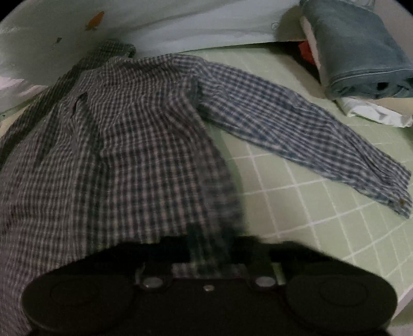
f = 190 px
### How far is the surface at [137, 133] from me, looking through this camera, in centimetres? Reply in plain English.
Roughly 22cm.

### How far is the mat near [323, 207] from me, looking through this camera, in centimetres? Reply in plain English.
Roughly 18cm.

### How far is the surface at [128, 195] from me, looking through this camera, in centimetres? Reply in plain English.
Roughly 17cm.

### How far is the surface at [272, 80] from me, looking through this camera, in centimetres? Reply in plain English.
Roughly 32cm.

